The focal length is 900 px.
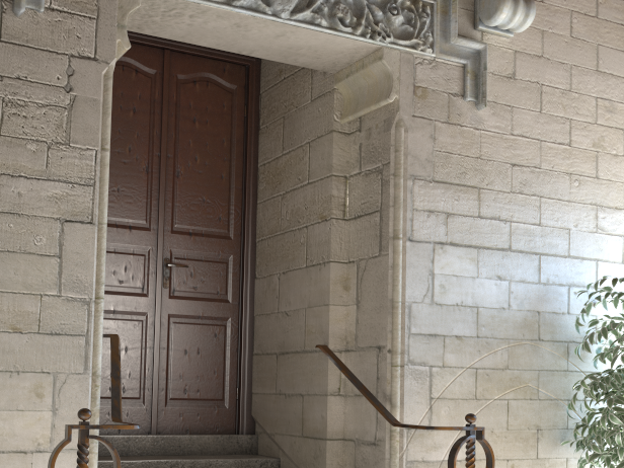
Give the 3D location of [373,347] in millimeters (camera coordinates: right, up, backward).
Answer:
(269, -501, -3939)

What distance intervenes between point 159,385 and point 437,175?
1729 millimetres

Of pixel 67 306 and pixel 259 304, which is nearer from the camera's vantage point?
pixel 67 306

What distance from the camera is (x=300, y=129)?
14.9 feet

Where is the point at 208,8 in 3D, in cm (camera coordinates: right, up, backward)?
(-41, 88, -359)

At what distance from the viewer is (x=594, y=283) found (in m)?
4.44

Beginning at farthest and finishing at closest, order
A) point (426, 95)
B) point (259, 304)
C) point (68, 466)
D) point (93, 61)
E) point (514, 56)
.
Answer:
point (259, 304) > point (514, 56) > point (426, 95) > point (93, 61) > point (68, 466)

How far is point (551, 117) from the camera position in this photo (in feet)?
14.5

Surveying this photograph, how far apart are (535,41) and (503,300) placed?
1.26 meters

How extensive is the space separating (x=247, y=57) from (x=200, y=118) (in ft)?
1.47

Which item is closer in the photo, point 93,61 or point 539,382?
point 93,61

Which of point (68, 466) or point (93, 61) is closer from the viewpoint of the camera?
point (68, 466)

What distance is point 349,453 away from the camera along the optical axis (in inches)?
158

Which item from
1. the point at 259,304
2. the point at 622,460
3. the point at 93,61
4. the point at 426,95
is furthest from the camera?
the point at 259,304

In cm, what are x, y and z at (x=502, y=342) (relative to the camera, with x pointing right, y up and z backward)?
(86, -50, -411)

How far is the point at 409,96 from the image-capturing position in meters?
4.02

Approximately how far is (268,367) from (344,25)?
5.70 ft

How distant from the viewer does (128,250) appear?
14.8 feet

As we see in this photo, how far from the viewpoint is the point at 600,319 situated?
4217 mm

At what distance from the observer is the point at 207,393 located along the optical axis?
462 cm

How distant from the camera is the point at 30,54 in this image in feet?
10.4

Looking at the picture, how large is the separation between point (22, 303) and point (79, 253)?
0.89ft

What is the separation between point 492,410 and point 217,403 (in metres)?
1.45
